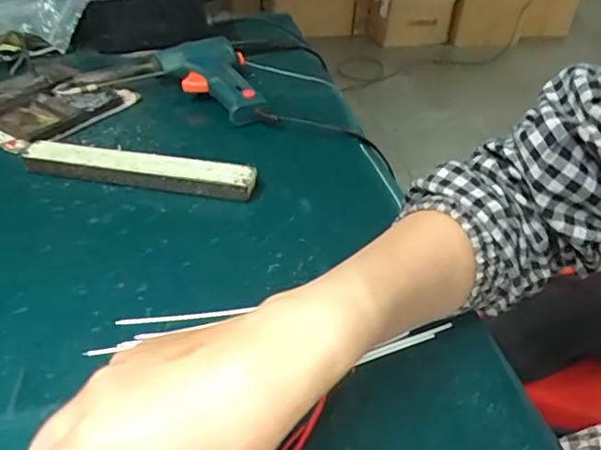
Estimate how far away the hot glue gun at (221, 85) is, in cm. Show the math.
Edges: (161, 50), (256, 120)
Physical size ≈ 13.0 cm
Size in the image = √((256 − 161)² + (120 − 50)²) = 118 px
Focal length ≈ 530 px
Distance = focal length × physical size ÷ size in the image = 530 × 13.0 ÷ 118 = 58.4 cm
